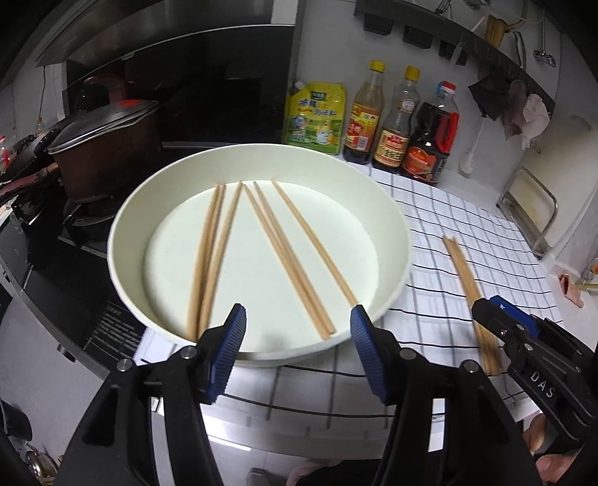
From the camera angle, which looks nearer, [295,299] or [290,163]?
[295,299]

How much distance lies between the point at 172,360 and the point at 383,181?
44.0cm

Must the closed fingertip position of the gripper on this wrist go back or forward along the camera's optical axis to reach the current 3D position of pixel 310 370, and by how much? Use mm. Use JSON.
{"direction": "forward", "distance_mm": 45}

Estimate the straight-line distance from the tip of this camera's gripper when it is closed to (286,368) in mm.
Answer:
79

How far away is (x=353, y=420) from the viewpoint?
143 millimetres

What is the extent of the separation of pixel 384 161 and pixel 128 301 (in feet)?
1.680

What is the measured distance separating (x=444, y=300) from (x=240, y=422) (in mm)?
267

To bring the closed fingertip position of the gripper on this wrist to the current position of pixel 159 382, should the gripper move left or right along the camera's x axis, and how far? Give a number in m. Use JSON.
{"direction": "left", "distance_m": 0.050}

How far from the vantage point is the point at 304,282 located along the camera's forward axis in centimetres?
21.1

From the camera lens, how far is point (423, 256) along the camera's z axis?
297 millimetres

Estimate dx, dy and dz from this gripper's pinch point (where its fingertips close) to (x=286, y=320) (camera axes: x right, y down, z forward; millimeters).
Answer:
(-10, 23, 55)

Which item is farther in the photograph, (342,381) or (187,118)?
(187,118)

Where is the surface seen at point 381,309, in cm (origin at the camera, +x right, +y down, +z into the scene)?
(5.3, 3.7, 13.6)

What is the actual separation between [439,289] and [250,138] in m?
0.478

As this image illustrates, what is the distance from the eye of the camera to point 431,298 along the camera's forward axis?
24.7 centimetres

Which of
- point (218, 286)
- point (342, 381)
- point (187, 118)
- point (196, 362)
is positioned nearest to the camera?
point (196, 362)

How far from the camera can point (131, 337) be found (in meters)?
0.171

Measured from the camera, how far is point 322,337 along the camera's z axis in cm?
17.9

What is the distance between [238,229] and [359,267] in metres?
0.141

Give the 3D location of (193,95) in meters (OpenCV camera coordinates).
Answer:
(-0.245, -0.362, 0.402)

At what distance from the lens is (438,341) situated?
205 mm

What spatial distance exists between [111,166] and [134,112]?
7.5cm

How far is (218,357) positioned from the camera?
7.5 centimetres

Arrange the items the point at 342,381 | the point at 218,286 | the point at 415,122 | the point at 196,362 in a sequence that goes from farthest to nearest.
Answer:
the point at 415,122 → the point at 218,286 → the point at 342,381 → the point at 196,362

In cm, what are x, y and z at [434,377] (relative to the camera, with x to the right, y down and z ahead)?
(5.0, 4.7, 6.5)

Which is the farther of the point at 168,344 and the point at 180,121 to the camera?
the point at 180,121

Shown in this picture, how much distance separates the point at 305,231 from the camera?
26.2cm
